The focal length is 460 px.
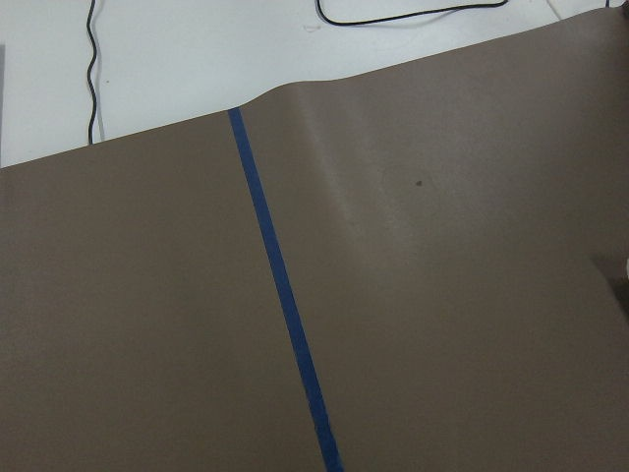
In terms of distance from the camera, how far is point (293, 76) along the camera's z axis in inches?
20.78

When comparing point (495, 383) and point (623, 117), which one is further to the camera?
point (623, 117)

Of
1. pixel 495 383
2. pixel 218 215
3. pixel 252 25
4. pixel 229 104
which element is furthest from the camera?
pixel 252 25

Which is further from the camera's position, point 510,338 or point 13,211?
point 13,211

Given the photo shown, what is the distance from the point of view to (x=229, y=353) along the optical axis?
310 mm

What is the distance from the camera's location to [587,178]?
349mm

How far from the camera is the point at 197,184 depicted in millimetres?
362

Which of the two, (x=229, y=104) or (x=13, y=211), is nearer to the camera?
(x=13, y=211)

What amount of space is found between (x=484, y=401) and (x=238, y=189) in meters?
0.230

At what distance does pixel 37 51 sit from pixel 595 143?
2.034 ft

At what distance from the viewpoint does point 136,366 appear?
310mm

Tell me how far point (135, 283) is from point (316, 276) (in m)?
0.132

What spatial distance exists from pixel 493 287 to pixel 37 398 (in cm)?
31.9

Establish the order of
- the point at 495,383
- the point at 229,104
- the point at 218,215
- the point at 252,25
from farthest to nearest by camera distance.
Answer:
the point at 252,25
the point at 229,104
the point at 218,215
the point at 495,383

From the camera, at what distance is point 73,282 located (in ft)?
1.098

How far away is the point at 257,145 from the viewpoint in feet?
1.223

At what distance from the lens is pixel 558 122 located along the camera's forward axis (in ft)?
1.214

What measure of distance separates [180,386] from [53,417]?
85 mm

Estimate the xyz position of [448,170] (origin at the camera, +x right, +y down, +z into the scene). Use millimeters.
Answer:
(104, -53, 357)

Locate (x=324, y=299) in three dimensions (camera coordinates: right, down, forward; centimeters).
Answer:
(0.7, 4.3, 32.1)

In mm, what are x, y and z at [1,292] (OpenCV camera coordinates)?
(-230, 39, 334)

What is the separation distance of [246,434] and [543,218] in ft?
0.846

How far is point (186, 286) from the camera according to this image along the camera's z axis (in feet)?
1.083
